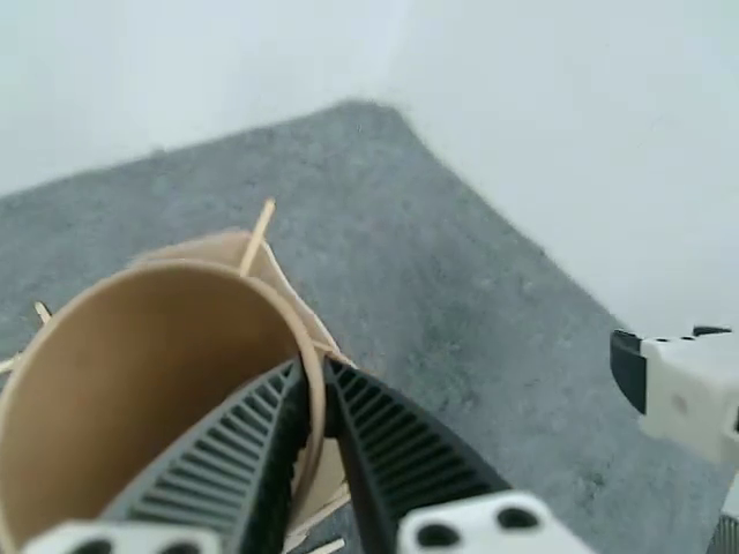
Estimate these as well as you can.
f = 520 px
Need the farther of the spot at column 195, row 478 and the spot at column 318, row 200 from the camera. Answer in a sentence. Comparing how far the spot at column 195, row 478 and the spot at column 318, row 200 are from the camera, the farther is the spot at column 318, row 200.
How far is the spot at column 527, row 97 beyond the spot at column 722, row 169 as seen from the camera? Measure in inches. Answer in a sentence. Relative to the camera, the spot at column 527, row 97 is deeper than the spot at column 722, row 169 by 4.4 inches.
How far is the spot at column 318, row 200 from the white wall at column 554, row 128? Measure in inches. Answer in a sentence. A straight line from the spot at column 318, row 200 to the white wall at column 554, row 128 would be 10.8 inches long.
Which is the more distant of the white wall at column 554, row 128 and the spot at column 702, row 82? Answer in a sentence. As for the white wall at column 554, row 128 and the spot at column 702, row 82, the farther away is the white wall at column 554, row 128.
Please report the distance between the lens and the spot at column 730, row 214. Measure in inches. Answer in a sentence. Along the camera's viewing axis, the spot at column 730, row 214 is 19.2 inches out.
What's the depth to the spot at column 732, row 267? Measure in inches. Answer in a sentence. The spot at column 732, row 267 appears at a camera distance of 19.4 inches.
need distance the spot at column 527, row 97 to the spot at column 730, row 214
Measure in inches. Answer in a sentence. Measured point to point, the spot at column 527, row 97 and the spot at column 730, row 214 are 9.4 inches apart.
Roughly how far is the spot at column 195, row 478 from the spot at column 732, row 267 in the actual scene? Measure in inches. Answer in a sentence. The spot at column 732, row 267 lies at a distance from the spot at column 195, row 478 of about 21.9 inches.
